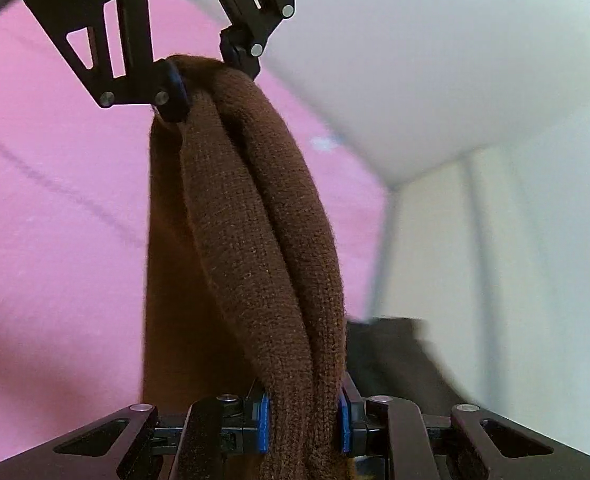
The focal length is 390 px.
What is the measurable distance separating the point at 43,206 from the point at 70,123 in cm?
22.6

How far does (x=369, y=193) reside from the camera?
1.435 metres

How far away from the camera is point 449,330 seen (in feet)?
2.877

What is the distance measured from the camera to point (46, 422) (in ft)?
1.446

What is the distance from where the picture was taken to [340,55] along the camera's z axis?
4.165ft

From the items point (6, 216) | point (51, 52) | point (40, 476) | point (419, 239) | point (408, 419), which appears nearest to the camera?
point (40, 476)

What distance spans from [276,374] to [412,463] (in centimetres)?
4.9

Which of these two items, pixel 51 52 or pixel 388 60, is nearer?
pixel 51 52

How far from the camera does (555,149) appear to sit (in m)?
1.054

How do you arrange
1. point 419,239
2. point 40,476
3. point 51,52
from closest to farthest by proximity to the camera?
point 40,476
point 51,52
point 419,239

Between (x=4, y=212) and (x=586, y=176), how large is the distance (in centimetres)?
138.5

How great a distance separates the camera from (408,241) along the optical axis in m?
1.258

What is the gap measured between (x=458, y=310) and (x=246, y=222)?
2.996 feet

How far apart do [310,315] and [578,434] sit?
669mm

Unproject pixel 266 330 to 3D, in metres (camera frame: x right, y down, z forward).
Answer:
(-0.008, 0.025, 0.105)

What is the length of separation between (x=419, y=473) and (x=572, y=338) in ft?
2.594

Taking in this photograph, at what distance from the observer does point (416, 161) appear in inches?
56.20

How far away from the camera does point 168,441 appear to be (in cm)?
7.7

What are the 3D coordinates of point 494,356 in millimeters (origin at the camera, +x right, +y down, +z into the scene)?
(430, 241, 733)

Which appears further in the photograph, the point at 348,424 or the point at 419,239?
the point at 419,239

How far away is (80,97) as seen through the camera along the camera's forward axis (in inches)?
30.26

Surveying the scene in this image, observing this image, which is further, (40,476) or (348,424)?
(348,424)

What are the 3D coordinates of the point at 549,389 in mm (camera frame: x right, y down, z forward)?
(477, 268, 578)
